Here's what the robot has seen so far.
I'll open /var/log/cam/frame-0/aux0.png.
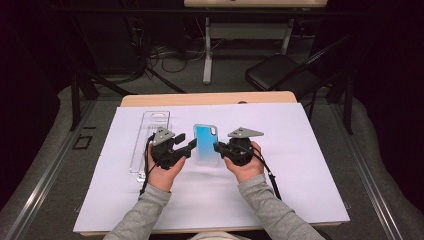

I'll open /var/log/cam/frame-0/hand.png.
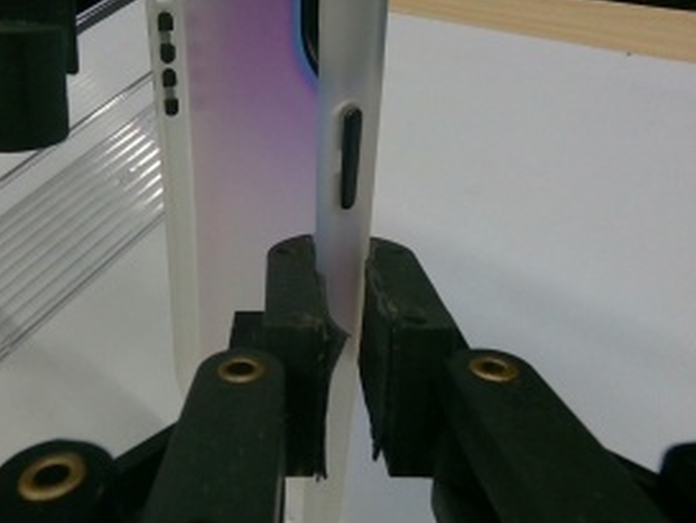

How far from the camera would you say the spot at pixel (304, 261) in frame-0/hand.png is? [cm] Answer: 9.4
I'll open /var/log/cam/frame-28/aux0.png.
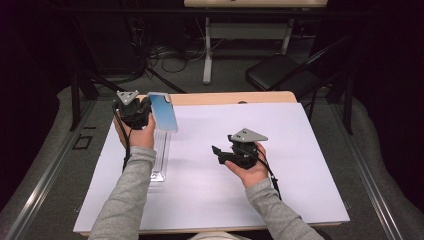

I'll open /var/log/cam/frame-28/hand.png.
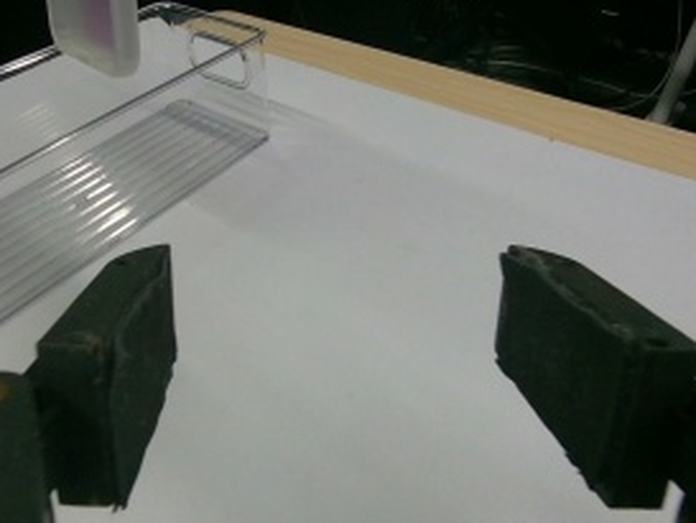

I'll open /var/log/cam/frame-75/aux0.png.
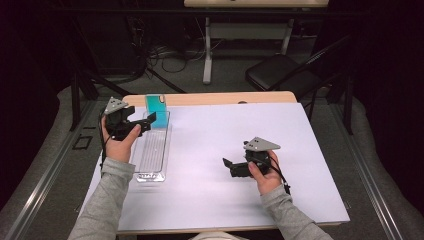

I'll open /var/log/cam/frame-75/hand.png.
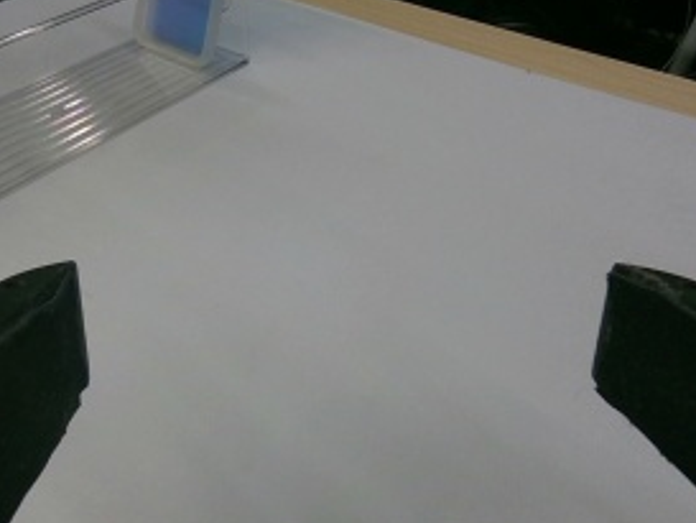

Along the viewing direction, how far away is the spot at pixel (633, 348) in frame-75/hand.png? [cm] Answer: 9.1
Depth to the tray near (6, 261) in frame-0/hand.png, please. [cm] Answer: 27.6
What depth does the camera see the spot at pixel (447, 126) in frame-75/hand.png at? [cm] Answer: 32.3
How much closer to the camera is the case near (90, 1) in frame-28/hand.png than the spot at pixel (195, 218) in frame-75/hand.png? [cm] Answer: 5.2
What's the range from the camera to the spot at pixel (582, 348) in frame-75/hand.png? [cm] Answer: 21.9
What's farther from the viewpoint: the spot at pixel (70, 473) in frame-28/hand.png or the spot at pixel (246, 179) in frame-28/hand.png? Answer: spot at pixel (246, 179) in frame-28/hand.png
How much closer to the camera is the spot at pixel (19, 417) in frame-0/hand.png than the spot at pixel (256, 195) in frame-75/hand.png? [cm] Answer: 5.6
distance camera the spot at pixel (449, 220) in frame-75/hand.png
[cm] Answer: 26.6
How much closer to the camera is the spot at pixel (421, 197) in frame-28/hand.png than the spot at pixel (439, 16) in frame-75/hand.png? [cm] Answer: 14.8
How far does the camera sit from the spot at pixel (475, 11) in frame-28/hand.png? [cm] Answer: 181.1
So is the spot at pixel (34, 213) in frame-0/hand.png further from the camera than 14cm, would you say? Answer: yep
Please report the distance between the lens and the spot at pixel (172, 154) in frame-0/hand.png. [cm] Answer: 11.9
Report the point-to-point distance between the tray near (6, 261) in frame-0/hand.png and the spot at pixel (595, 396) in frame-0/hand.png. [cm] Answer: 28.0
